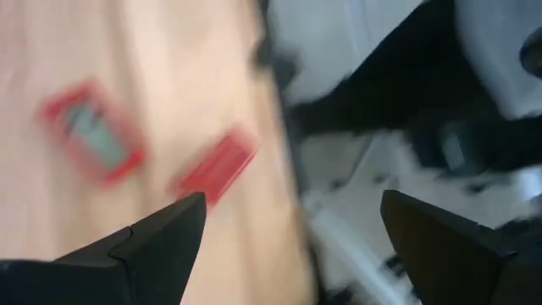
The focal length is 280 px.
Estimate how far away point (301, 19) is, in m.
0.32
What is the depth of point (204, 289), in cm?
21.8
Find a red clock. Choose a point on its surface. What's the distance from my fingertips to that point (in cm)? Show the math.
Where the fingertips would meet: at (298, 203), depth ~ 11.0 cm
Red clock: at (95, 130), depth ~ 18.0 cm
Ahead = object depth - fingertip depth = 18.0 - 11.0 = 7.0 cm
Right of the fingertips ~ -12.7 cm
Down from the fingertips ~ -3.5 cm
Straight-line distance = sqrt(ahead**2 + right**2 + down**2) = sqrt(7.0**2 + (-12.7)**2 + (-3.5)**2) = 14.9 cm
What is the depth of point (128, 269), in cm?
5.8
